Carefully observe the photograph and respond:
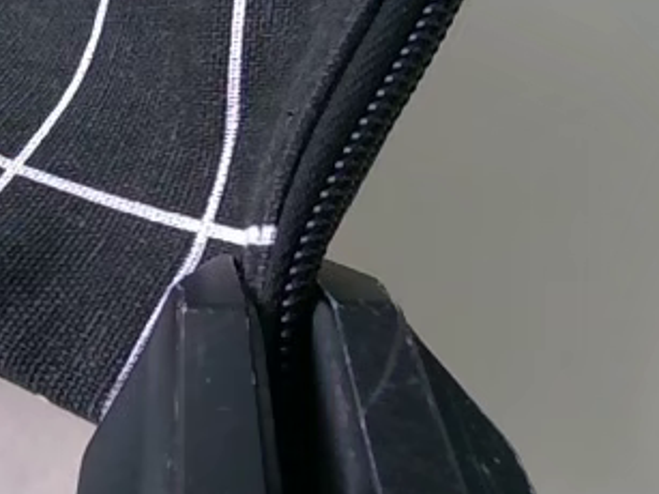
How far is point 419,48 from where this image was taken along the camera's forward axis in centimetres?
8.2

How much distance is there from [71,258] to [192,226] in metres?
0.020

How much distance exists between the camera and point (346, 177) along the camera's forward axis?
0.266 feet

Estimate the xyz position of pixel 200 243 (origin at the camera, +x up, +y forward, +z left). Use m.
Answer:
(0.000, 0.111, 0.017)

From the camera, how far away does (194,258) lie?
0.365 ft

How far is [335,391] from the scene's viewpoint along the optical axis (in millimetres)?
70

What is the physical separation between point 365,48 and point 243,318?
0.028 m

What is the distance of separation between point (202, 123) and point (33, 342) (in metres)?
0.039

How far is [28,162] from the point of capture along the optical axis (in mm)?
130

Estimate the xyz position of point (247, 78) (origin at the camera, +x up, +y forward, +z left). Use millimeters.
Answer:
(23, 117, 11)

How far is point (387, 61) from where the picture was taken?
0.267 feet

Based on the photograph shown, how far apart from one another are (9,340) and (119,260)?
0.76 inches

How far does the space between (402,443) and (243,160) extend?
54mm

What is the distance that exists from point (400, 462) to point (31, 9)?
12.3 centimetres

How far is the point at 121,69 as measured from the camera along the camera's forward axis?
0.442 ft

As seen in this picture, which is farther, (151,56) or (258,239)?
(151,56)

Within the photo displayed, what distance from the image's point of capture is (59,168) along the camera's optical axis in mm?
128

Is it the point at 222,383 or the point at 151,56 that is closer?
the point at 222,383

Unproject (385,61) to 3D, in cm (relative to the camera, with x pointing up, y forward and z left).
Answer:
(1.8, 8.1, -0.5)

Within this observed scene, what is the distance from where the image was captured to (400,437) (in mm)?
66
